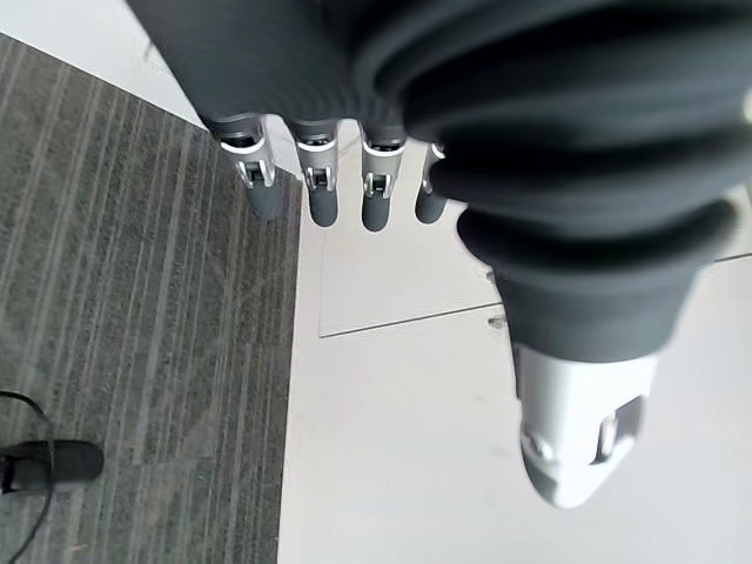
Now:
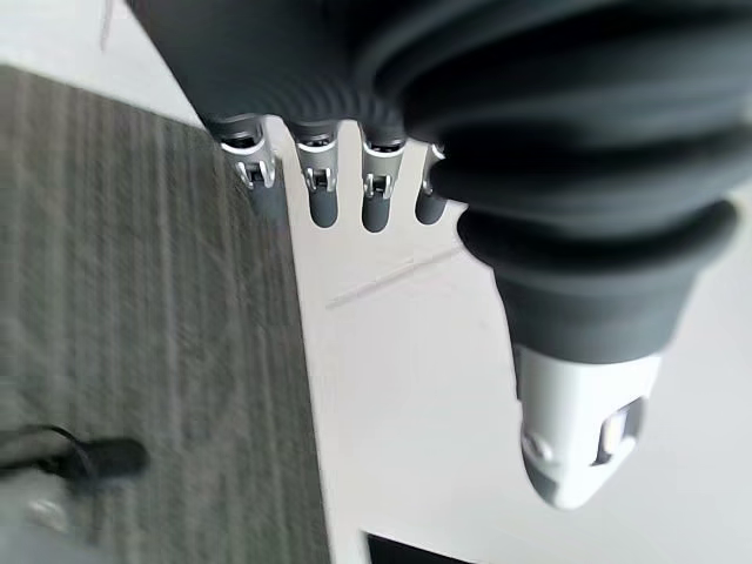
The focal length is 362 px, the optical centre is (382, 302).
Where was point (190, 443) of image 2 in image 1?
[151, 456]
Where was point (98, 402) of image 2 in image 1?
[66, 400]
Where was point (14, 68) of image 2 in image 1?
[56, 58]
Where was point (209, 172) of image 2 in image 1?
[228, 186]
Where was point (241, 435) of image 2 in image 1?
[205, 455]
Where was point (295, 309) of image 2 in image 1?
[285, 333]
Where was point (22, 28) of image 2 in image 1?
[71, 23]
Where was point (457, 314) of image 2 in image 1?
[443, 375]
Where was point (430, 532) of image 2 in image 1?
out of view
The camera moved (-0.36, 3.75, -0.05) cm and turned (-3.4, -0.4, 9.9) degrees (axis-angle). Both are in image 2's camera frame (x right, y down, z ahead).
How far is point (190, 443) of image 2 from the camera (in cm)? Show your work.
In image 1: (151, 456)
Lens distortion: small
Corrected for the turn = (151, 456) rotated by (3.4, 0.4, -9.9) degrees = (188, 466)
Parallax in y = 466 − 443 = 23 px
Pixels from centre = 466 − 302 = 164 px
Depth = (focal length × move down − pixels from centre × move ahead) ÷ parallax = (362 × 3.75 − 164 × (-0.05)) ÷ 23 = (1357.5 − (-8.2)) ÷ 23 = 1365.7 ÷ 23 = 59.4 cm
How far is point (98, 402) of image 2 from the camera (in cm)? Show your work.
In image 1: (66, 400)
Lens distortion: small
Corrected for the turn = (66, 400) rotated by (3.4, 0.4, -9.9) degrees = (95, 428)
Parallax in y = 428 − 402 = 26 px
Pixels from centre = 428 − 302 = 126 px
Depth = (focal length × move down − pixels from centre × move ahead) ÷ parallax = (362 × 3.75 − 126 × (-0.05)) ÷ 26 = (1357.5 − (-6.3)) ÷ 26 = 1363.8 ÷ 26 = 52.5 cm
